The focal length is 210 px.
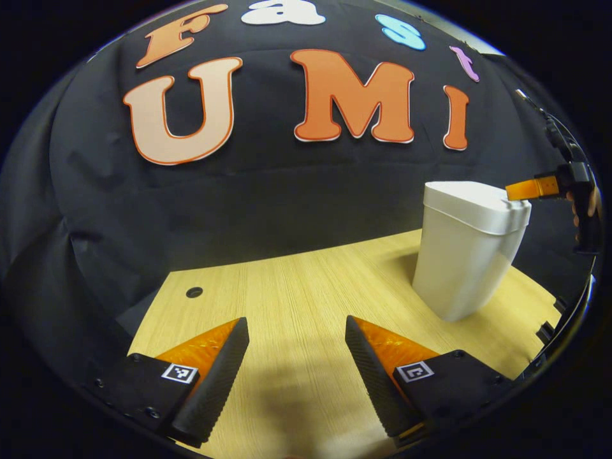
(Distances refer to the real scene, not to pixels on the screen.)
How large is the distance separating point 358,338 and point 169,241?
564mm

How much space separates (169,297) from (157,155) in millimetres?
448

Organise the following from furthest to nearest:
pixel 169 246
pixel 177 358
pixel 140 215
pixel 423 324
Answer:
1. pixel 169 246
2. pixel 140 215
3. pixel 423 324
4. pixel 177 358

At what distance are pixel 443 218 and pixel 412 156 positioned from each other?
0.315m

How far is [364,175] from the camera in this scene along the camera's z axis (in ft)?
1.728

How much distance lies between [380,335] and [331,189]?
0.462m

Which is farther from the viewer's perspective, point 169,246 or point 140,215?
point 169,246

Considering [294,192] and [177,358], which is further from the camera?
[294,192]

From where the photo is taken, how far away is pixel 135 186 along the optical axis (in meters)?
0.376

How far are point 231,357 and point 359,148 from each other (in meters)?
0.539

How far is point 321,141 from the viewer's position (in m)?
0.449

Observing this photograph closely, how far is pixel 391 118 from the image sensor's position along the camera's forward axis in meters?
0.450

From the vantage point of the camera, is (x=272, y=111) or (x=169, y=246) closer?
(x=272, y=111)

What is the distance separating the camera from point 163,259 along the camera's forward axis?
1.663 ft

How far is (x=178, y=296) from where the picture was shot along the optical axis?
48.1 cm

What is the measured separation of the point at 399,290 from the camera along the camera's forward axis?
466 millimetres

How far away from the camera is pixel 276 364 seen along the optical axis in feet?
0.995

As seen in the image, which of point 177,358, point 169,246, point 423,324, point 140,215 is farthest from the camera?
point 169,246

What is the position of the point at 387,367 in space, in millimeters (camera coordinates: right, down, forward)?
(42, 77, 73)

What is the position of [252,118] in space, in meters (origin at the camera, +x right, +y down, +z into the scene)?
(-0.116, -0.283, 0.381)

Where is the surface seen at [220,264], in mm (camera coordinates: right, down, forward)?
(-262, 120, 577)

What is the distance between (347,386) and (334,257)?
0.430 m

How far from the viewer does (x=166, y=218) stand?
449mm
